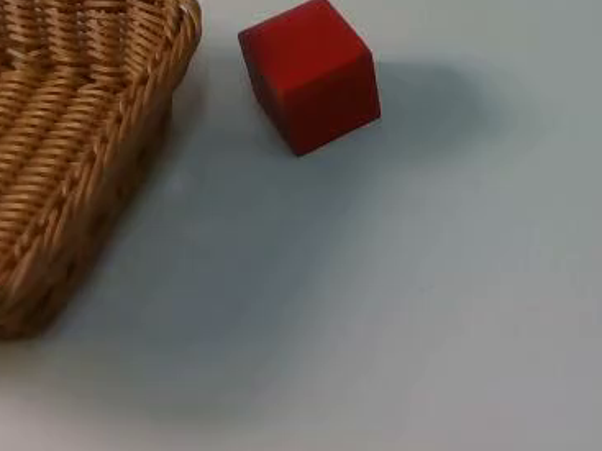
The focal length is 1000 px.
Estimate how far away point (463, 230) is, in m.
0.467
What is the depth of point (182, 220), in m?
0.482
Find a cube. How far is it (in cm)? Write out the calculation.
Location: (309, 71)
Edge pixels: (283, 11), (343, 135)
Size in the image = √((343 - 283)² + (135 - 11)²) = 138 px
Physical size ≈ 6.9 cm
Depth = focal length · physical size / size in the image = 1000 · 6.9 / 138 = 50.0 cm
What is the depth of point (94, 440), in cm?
41.1
